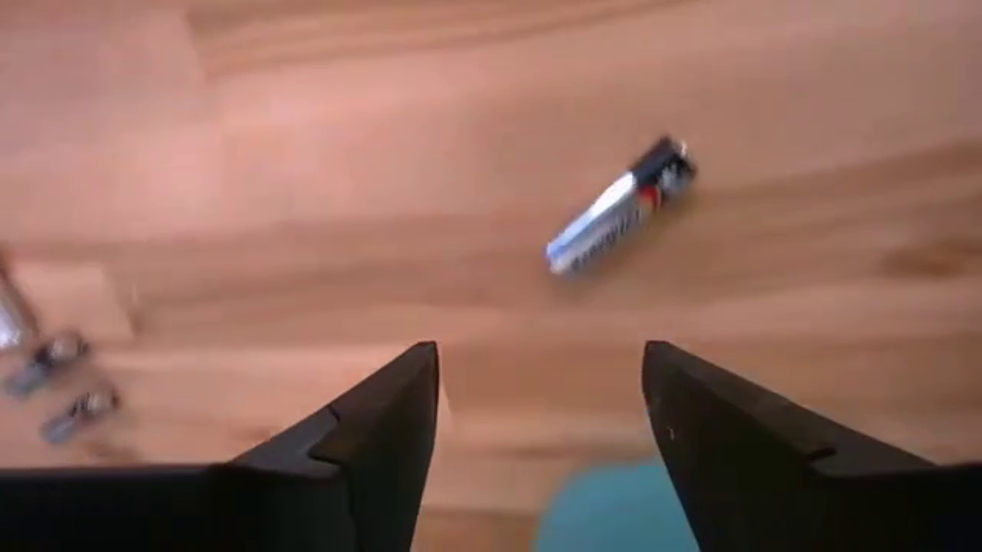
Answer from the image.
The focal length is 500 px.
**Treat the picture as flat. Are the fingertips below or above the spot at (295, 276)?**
The fingertips appear below the spot at (295, 276) in the picture.

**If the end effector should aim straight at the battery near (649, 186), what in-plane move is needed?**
It needs 3.1 centimeters to the right and 3.0 centimeters up.

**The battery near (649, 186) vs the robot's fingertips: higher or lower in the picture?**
The battery near (649, 186) is higher in the picture.

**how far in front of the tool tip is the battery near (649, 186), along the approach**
4.4 centimeters more.

